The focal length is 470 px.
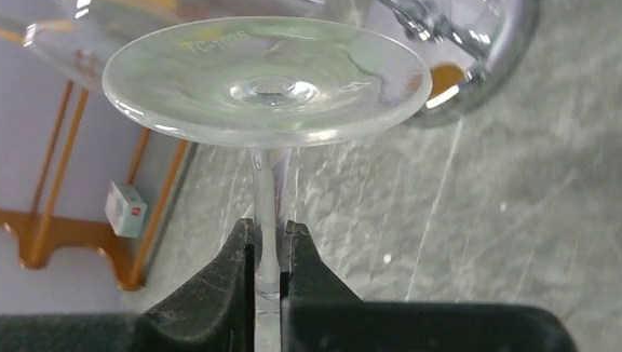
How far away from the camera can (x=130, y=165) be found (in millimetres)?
814

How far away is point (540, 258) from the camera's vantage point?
26.6 cm

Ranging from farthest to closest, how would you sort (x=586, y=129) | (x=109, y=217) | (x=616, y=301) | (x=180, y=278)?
(x=109, y=217)
(x=180, y=278)
(x=586, y=129)
(x=616, y=301)

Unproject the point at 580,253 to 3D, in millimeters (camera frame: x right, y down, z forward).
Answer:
(142, 41, 251)

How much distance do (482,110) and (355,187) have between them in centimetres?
12.3

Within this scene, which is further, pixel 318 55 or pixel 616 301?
pixel 616 301

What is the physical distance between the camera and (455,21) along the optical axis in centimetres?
32.2

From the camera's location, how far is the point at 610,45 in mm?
259

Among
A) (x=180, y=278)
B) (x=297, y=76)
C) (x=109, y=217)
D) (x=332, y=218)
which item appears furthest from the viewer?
(x=109, y=217)

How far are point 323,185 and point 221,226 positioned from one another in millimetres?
184

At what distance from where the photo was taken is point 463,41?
1.033ft

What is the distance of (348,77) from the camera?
0.116 metres

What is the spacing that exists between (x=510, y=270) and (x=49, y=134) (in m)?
0.777

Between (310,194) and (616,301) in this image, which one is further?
(310,194)

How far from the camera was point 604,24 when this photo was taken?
0.264 m

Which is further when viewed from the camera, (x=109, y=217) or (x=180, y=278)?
(x=109, y=217)

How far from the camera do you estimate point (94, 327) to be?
33mm

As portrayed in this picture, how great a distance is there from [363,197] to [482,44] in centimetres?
14.6

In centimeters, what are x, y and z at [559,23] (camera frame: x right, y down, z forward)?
(14.9, -9.2, 28.5)

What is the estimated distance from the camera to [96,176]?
2.567 ft

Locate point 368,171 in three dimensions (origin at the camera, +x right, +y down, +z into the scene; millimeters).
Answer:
(47, -4, 386)

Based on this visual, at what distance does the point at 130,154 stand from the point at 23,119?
18.2 centimetres

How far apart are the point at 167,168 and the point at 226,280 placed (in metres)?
0.659
